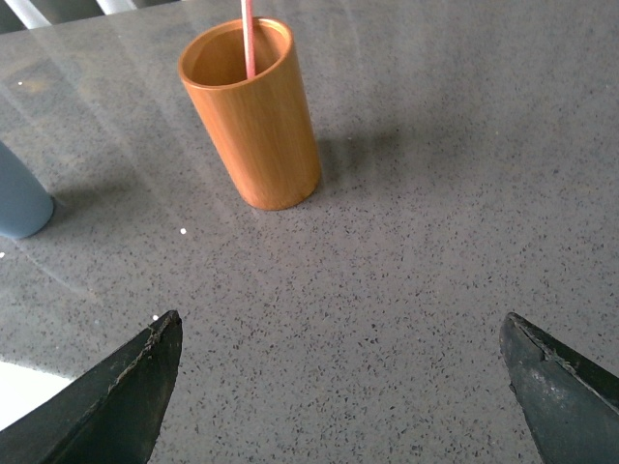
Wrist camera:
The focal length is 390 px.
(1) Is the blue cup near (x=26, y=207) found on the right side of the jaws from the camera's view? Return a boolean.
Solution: false
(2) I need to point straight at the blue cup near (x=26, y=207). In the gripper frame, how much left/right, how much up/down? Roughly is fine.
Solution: Move the gripper 11in left and 3in down.
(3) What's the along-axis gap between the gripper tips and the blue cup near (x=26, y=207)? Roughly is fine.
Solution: 10in or so.
